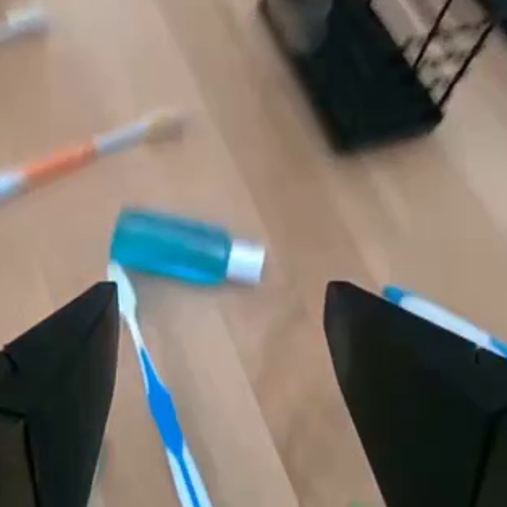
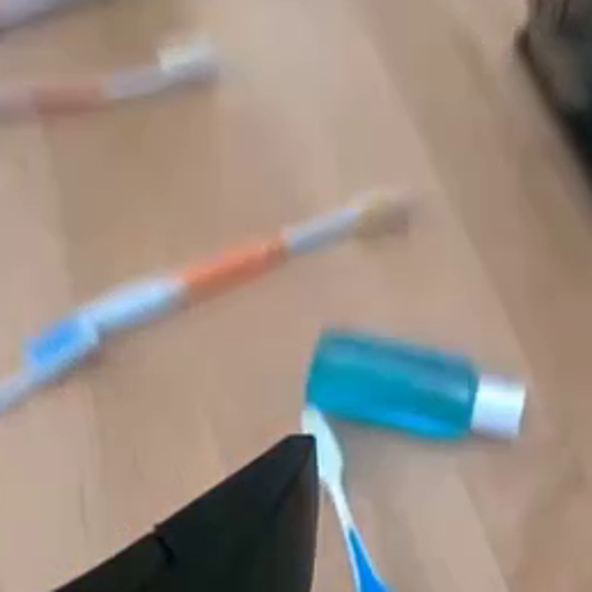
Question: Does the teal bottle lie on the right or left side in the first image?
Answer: left

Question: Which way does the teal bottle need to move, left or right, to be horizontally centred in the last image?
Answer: left

